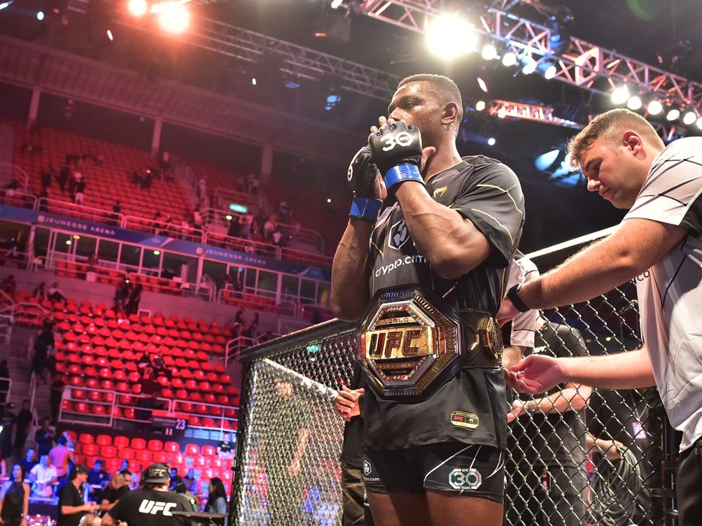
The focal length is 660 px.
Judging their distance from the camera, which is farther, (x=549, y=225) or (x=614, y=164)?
(x=549, y=225)

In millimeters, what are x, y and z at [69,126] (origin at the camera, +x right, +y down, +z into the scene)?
(-9038, -4372, 21176)

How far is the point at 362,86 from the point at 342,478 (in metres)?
16.2

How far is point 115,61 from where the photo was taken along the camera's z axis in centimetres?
1870

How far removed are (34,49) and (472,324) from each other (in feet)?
64.5

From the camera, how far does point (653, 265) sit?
4.77ft

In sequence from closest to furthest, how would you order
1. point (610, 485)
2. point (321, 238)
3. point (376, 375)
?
point (376, 375) < point (610, 485) < point (321, 238)

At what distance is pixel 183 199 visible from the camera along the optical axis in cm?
2049

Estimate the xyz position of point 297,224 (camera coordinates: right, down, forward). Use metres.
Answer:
(-1.73, -1.25, 21.20)

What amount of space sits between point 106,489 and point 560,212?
12954mm

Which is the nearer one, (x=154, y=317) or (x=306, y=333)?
(x=306, y=333)

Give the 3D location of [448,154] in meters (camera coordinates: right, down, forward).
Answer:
(0.28, -0.31, 1.90)

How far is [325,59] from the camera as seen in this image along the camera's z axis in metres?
15.9

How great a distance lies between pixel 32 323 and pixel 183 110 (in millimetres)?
8837

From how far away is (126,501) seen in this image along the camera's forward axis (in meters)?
5.49

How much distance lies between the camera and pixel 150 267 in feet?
68.3

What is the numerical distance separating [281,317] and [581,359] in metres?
16.3

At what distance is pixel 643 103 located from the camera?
37.0 feet

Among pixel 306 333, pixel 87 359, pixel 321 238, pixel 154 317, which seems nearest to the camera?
pixel 306 333

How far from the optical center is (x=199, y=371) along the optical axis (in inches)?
587

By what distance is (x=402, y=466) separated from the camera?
1521mm

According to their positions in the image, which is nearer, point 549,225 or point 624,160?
point 624,160

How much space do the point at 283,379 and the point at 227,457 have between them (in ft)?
33.5
